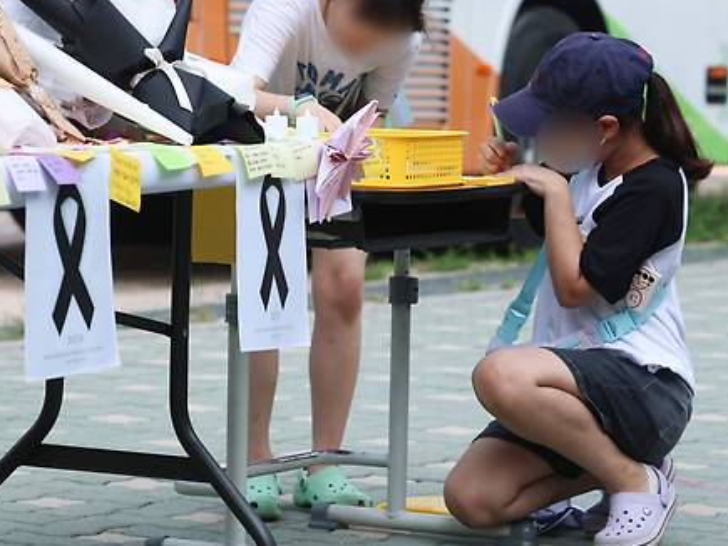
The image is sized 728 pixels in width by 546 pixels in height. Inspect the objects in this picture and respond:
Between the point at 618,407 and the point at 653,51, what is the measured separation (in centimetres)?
1451

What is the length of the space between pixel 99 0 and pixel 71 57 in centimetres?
23

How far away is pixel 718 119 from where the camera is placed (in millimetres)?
24881

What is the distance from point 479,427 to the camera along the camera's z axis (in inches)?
504

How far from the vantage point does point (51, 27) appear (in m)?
8.50

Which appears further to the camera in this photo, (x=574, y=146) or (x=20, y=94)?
(x=574, y=146)

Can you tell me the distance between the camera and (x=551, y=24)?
876 inches

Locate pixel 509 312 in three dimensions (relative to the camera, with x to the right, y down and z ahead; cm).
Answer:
(34, 9, 978)

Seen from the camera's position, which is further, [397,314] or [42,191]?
[397,314]

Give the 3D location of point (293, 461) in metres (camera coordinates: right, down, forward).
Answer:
(-0.17, 0.45, 9.97)

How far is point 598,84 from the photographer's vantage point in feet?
30.8

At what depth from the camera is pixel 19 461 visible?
9.14 meters

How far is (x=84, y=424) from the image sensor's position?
12.8 meters

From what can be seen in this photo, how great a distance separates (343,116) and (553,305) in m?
0.89

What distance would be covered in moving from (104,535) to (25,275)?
2554 mm

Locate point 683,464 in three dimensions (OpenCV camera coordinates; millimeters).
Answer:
(894, 536, 11716)

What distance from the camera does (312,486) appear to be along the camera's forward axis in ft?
34.0

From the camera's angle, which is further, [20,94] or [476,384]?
[476,384]

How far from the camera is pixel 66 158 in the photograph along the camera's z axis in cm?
735

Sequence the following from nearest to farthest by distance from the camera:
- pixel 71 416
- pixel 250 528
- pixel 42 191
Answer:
pixel 42 191 < pixel 250 528 < pixel 71 416

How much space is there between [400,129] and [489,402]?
0.66 metres

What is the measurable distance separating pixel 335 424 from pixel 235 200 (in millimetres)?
1787

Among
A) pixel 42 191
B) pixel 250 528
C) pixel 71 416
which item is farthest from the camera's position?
pixel 71 416
